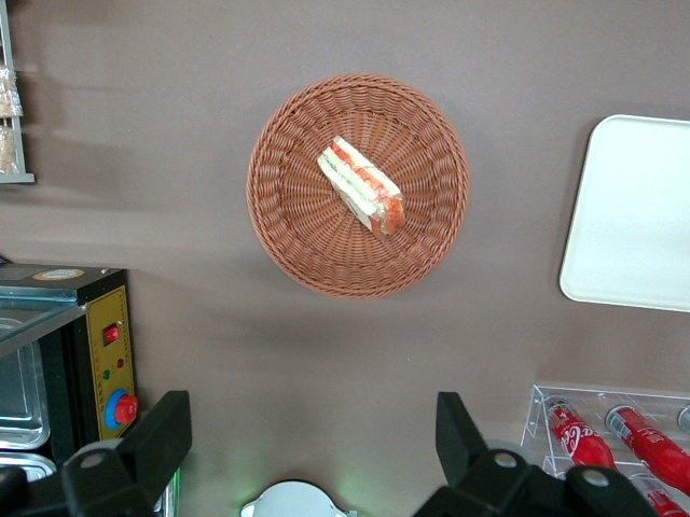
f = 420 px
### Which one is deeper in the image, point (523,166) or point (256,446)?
point (256,446)

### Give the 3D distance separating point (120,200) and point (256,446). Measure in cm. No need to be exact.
45

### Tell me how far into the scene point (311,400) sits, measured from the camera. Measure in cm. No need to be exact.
68

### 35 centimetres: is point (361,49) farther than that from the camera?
yes

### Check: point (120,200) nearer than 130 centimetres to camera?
yes

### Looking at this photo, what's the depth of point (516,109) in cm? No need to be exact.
57

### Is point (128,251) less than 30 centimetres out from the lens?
no

